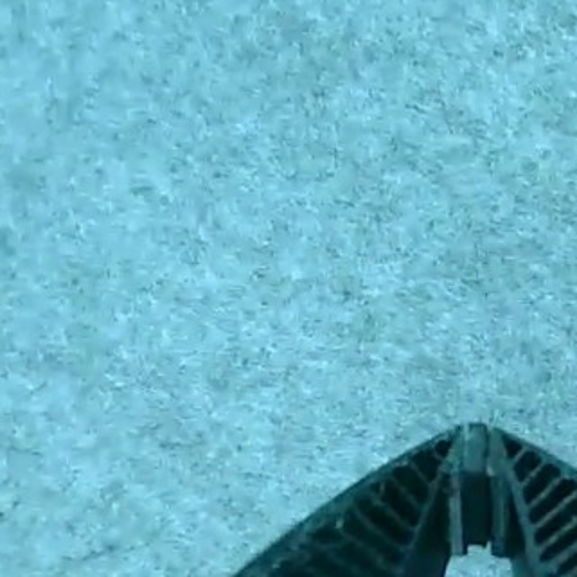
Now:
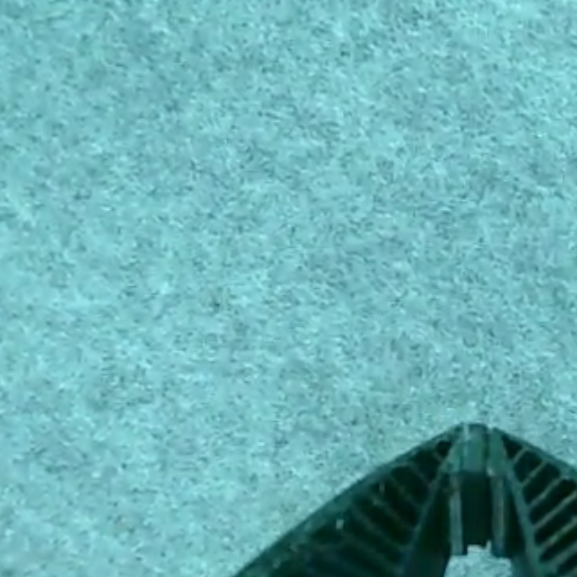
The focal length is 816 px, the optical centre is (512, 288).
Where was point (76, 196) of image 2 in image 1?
[215, 174]
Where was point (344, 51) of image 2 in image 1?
[497, 50]
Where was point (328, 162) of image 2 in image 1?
[472, 159]
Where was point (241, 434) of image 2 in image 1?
[361, 426]
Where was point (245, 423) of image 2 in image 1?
[366, 415]
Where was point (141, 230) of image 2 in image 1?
[277, 213]
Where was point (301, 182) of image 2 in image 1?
[443, 177]
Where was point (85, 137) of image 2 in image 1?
[230, 117]
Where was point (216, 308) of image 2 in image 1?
[346, 296]
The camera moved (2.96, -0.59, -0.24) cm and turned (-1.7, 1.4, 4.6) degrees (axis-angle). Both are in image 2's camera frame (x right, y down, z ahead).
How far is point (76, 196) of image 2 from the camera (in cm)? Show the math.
In image 1: (215, 174)
Lens distortion: small
Corrected for the turn = (215, 174) rotated by (1.7, -1.4, -4.6) degrees = (182, 173)
Parallax in x = 182 - 76 = 106 px
Pixels from centre = 182 - 512 = -330 px
Depth = (focal length * move right - pixels from centre * move ahead) / parallax = (816 * 2.96 - (-330) * (-0.24)) / 106 = (2415.36 - 79.2) / 106 = 2336.16 / 106 = 22.0 cm
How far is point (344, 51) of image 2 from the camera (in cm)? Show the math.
In image 1: (497, 50)
Lens distortion: small
Corrected for the turn = (497, 50) rotated by (1.7, -1.4, -4.6) degrees = (457, 26)
Parallax in x = 457 - 344 = 113 px
Pixels from centre = 457 - 512 = -55 px
Depth = (focal length * move right - pixels from centre * move ahead) / parallax = (816 * 2.96 - (-55) * (-0.24)) / 113 = (2415.36 - 13.2) / 113 = 2402.16 / 113 = 21.3 cm
